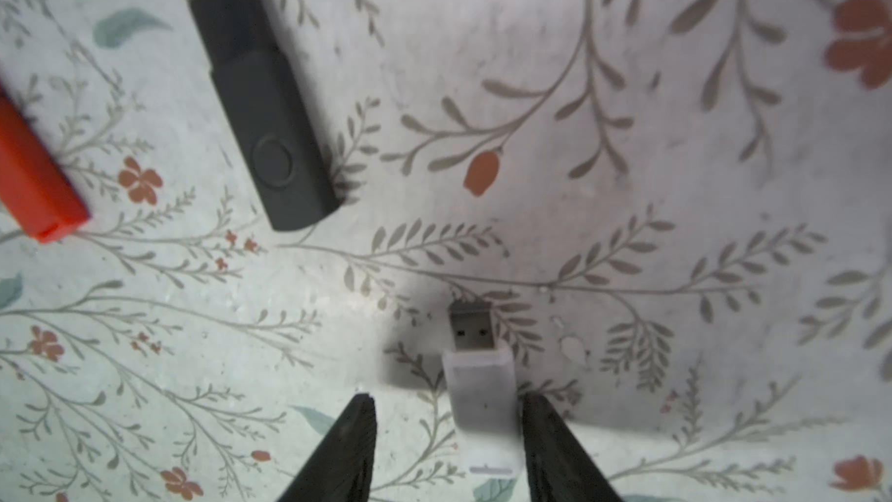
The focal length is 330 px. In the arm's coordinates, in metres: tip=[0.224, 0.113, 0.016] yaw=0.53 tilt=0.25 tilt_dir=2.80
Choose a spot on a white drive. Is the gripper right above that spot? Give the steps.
White drive: pixel (483, 408)
Spot straight below the gripper: (454, 399)
Gap right in the image ≈ 0.008 m
Gap up in the image ≈ -0.001 m
Image right, in the arm's axes = (cos(yaw), sin(yaw)) = (cos(0.53), sin(0.53)) = (0.863, 0.506)
Image up, in the arm's axes = (-sin(yaw), cos(yaw)) = (-0.506, 0.863)
Move = gap right × image right + gap up × image up = 0.008 × (0.863, 0.506) + (-0.001) × (-0.506, 0.863) = (0.007, 0.003) m
Goal = tip + move = (0.224, 0.113) + (0.007, 0.003) = (0.231, 0.116) m
Distance to move = √(0.007² + 0.003²) = 0.008 m
Lined up (within 0.02 m)? 0.008 < 0.02, so yes
